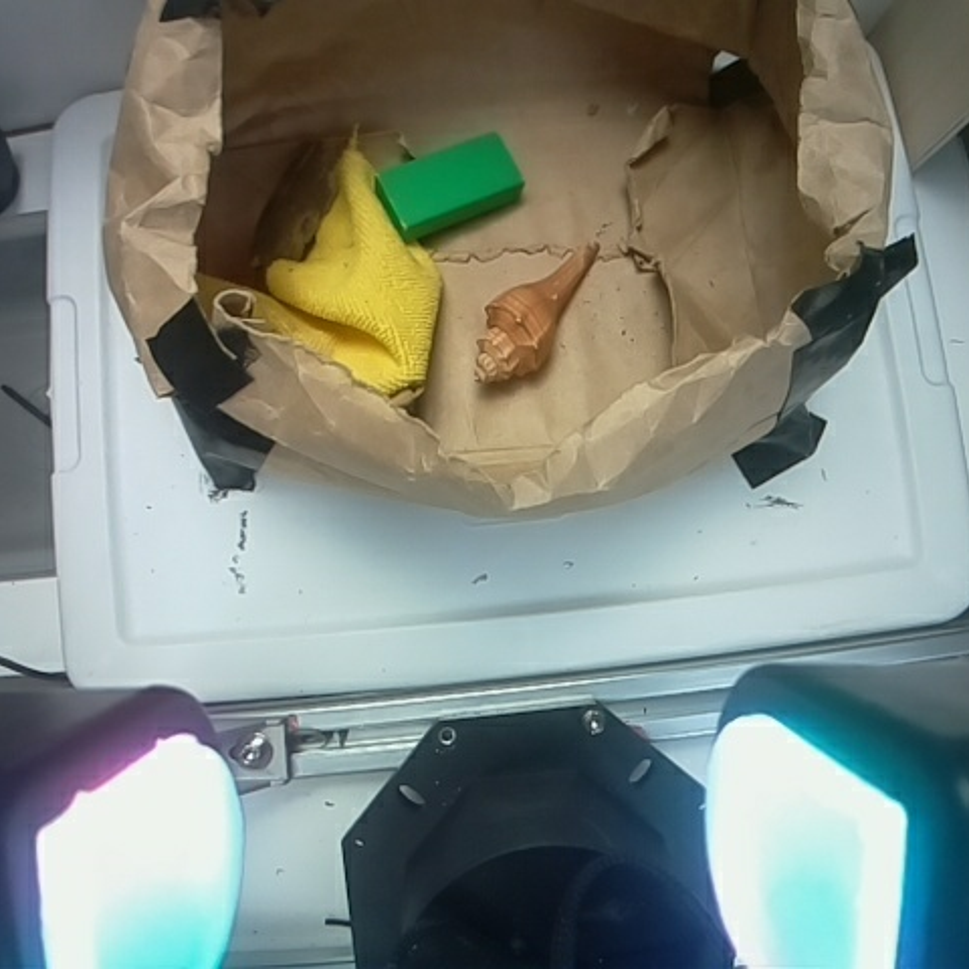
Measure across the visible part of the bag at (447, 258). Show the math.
Physical size ≈ 22.8 cm
Opposite edges: (108, 258), (913, 258)
Size in the image = 913 - 108 = 805 px
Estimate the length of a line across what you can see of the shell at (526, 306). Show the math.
Physical size ≈ 2.7 cm
Opposite edges: (500, 294), (558, 322)
Size in the image = sqrt((558 - 500)^2 + (322 - 294)^2) = 64 px
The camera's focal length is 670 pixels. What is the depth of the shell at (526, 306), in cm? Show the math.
Depth = focal length * physical size / size in the image = 670 * 2.7 / 64 = 28.3 cm
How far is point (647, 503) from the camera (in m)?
0.290
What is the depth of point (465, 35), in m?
0.287
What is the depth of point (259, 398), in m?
0.180
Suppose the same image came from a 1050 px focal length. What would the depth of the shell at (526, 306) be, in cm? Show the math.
Depth = focal length * physical size / size in the image = 1050 * 2.7 / 64 = 44.3 cm
